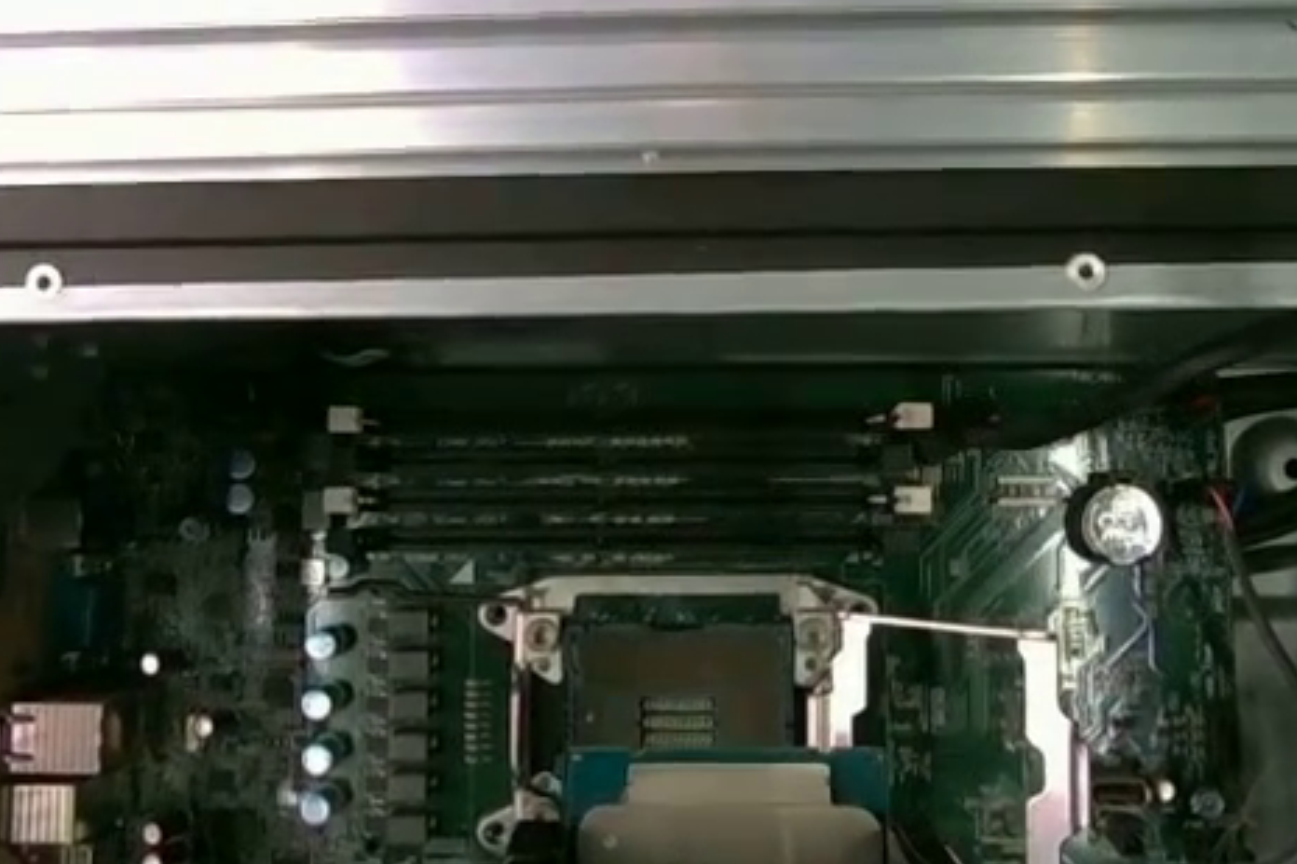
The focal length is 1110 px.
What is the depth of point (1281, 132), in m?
0.313
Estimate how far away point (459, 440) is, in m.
0.292
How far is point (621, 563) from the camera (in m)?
0.288
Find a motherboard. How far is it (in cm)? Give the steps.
Position in the image: (367, 594)
Edge pixels: (21, 694), (1228, 656)
Span in the image = sqrt((1228 - 21)^2 + (694 - 656)^2) = 1208 px
Actual span: about 30.5 cm
Distance from the camera = focal length * actual span / span in the image = 1110 * 30.5 / 1208 = 28.0 cm
